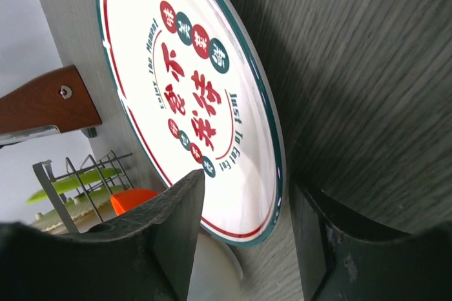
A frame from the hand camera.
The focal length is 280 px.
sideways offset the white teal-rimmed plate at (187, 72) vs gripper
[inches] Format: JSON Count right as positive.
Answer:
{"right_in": -1.5}
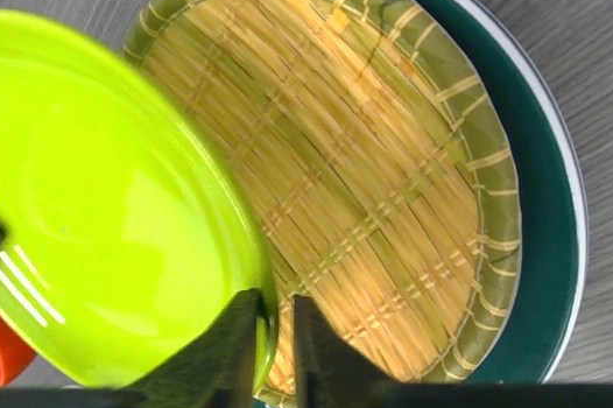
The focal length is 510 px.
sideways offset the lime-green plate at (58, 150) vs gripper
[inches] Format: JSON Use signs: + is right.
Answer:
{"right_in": -2.9}
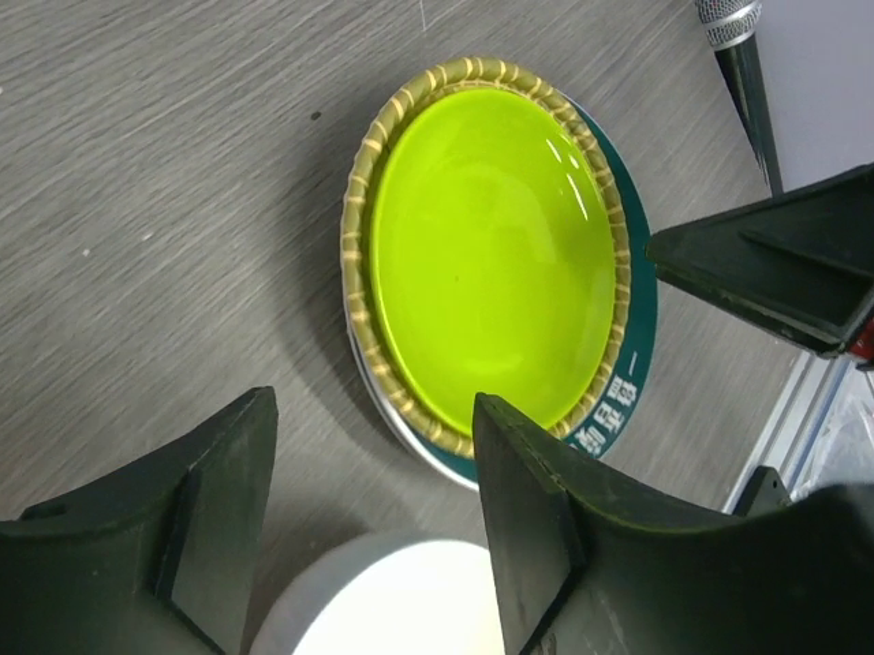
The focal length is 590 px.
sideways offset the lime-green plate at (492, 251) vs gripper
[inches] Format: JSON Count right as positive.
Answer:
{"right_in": 2.2}
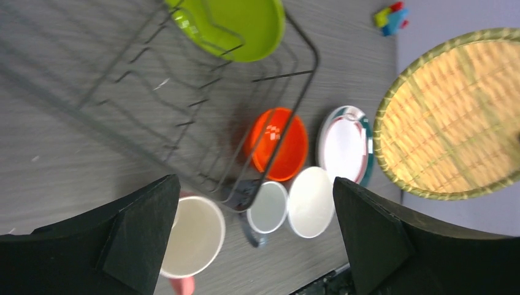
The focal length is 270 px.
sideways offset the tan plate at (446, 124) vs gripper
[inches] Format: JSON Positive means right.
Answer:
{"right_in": 7.9}
